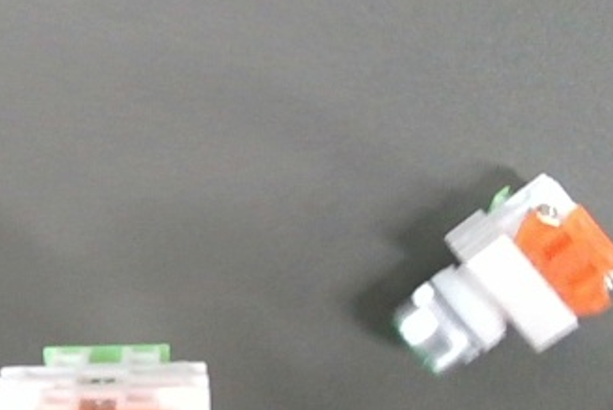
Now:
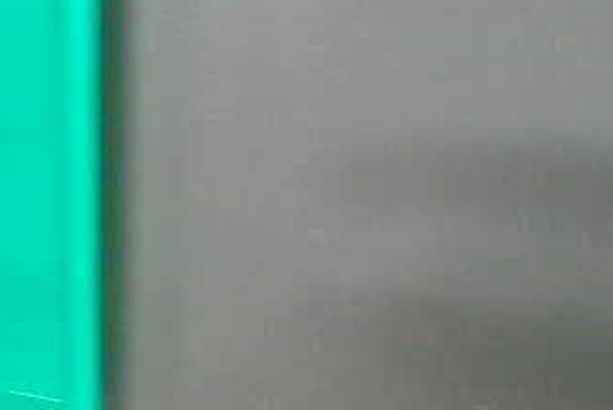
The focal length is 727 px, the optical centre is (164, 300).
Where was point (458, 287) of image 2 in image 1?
out of view
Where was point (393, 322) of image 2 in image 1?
out of view
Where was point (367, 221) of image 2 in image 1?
out of view
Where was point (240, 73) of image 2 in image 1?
out of view
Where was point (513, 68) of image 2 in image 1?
out of view
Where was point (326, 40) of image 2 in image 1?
out of view
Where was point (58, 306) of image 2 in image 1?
out of view
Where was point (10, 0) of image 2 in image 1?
out of view
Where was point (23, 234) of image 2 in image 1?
out of view
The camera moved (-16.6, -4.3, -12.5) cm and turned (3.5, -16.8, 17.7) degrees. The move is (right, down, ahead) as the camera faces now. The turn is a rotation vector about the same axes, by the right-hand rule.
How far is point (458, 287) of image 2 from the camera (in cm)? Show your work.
In image 1: out of view, so can't triangulate
Depth ≈ 37.6 cm
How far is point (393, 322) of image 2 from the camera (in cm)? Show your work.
In image 1: out of view, so can't triangulate
Depth ≈ 39.4 cm
